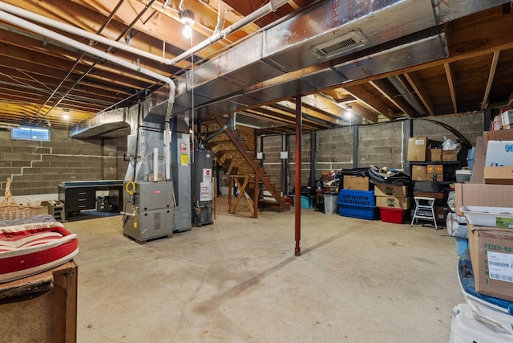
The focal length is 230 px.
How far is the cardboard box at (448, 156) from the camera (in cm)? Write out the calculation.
Edges: (441, 155), (457, 155)
True size ~ 31.1 cm
Size in the image = 457 - 441 = 16 px
Depth = focal length * true size / size in the image = 230 * 31.1 / 16 = 447.1 cm
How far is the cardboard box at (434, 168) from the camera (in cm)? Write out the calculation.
Edges: (426, 169), (443, 168)
True size ~ 34.8 cm
Size in the image = sqrt((443 - 426)**2 + (169 - 168)**2) = 17 px
Depth = focal length * true size / size in the image = 230 * 34.8 / 17 = 470.8 cm
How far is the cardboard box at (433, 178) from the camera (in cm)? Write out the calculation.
Edges: (426, 177), (443, 177)
True size ~ 35.6 cm
Size in the image = 443 - 426 = 17 px
Depth = focal length * true size / size in the image = 230 * 35.6 / 17 = 481.6 cm
